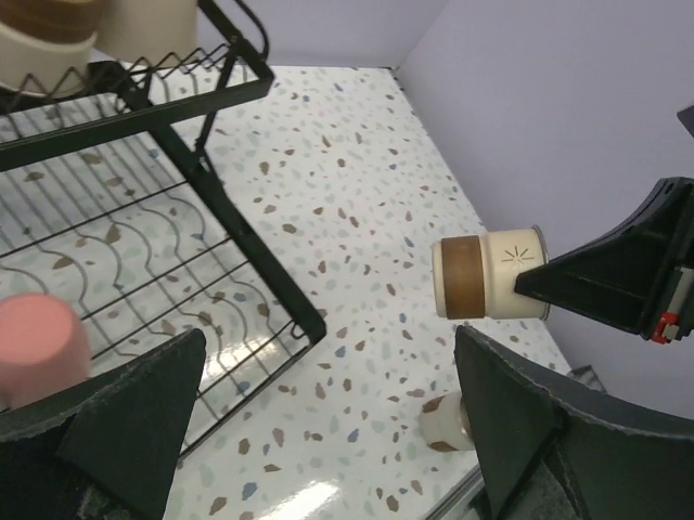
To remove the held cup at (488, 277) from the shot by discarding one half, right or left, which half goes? right
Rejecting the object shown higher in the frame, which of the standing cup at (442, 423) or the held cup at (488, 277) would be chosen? the standing cup
